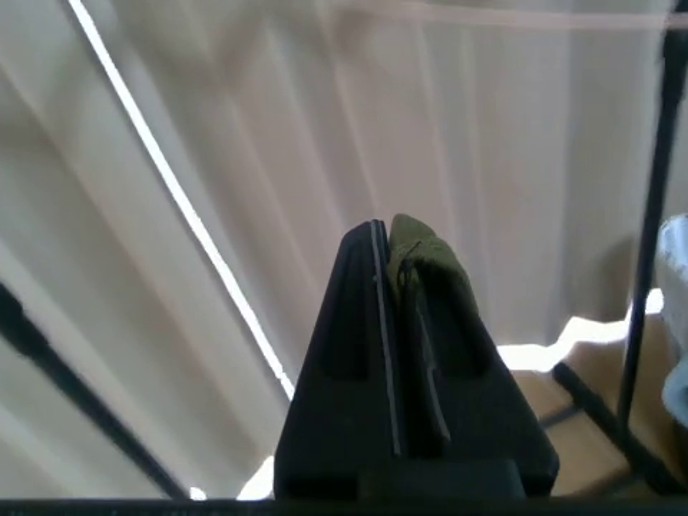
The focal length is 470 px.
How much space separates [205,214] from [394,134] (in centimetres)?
29.7

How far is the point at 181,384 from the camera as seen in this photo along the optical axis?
2.792ft

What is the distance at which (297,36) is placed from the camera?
0.568m

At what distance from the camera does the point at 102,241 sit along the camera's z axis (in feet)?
2.218

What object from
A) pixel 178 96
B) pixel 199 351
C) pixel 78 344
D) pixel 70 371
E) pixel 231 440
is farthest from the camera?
pixel 231 440

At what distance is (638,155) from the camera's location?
84.9 cm

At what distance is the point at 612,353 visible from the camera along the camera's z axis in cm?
107.9

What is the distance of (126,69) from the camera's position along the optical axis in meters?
0.523

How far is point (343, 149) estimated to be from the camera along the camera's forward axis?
67.5 centimetres

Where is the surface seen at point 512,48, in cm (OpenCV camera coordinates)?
(24.5, -30.7, 67.2)

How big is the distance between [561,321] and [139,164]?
933 mm

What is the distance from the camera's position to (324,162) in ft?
2.166

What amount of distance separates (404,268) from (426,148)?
24.93 inches

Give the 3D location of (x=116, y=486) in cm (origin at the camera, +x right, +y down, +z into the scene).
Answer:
(-45.2, 45.5, 92.5)

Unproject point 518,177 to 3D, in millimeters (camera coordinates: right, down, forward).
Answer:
(302, -142, 804)

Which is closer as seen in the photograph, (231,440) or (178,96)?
(178,96)

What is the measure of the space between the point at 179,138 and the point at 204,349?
401 millimetres

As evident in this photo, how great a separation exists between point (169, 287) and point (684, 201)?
40.46 inches

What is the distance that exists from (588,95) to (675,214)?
418 millimetres

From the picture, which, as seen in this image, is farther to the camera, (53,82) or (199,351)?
(199,351)

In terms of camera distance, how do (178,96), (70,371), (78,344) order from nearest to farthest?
(70,371) → (178,96) → (78,344)

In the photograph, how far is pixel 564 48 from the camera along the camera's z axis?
68.4cm

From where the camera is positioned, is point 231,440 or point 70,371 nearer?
point 70,371
